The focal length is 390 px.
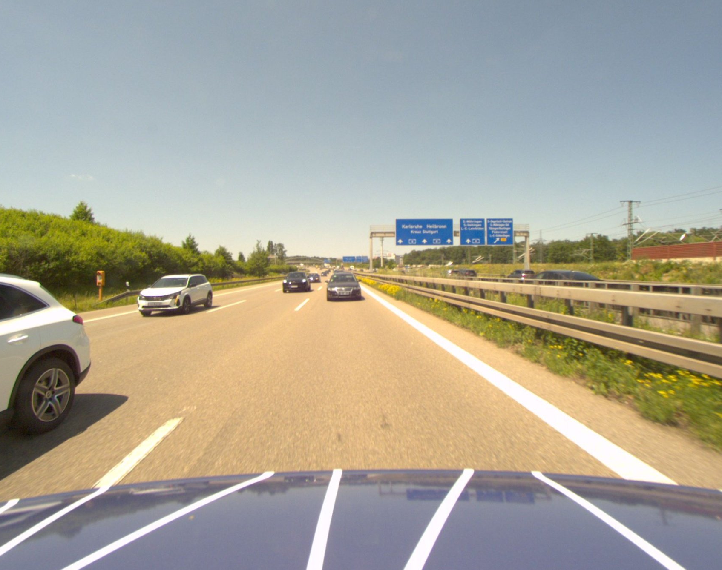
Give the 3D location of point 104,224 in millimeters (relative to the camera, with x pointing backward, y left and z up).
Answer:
(-45970, 31816, 7536)

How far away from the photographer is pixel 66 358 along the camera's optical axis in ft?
13.3

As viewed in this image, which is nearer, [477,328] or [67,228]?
[477,328]

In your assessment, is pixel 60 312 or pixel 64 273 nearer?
pixel 60 312

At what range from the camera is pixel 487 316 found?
925cm

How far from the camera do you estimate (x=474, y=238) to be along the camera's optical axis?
200 feet

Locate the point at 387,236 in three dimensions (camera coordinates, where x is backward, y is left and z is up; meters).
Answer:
(-60.59, -4.09, 7.66)

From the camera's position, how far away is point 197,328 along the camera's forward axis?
39.2 ft

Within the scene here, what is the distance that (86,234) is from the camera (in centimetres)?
3761

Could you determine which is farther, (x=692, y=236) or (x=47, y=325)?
(x=692, y=236)

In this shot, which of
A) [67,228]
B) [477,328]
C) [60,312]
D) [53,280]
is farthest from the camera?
[67,228]

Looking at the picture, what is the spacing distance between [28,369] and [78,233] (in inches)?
1512

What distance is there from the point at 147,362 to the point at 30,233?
1194 inches

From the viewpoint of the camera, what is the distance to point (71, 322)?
173 inches

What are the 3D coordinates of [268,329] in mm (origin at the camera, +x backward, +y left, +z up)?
(-11413, 2782, -1305)

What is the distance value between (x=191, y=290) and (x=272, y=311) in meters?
3.53

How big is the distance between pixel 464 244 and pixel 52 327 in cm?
6033

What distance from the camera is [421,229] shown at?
198ft

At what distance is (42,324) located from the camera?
389cm

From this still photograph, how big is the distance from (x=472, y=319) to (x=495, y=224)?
5489 centimetres

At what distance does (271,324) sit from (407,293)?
8.25 meters

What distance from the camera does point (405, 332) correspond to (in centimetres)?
1020

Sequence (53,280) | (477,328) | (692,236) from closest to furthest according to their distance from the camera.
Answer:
(477,328), (53,280), (692,236)
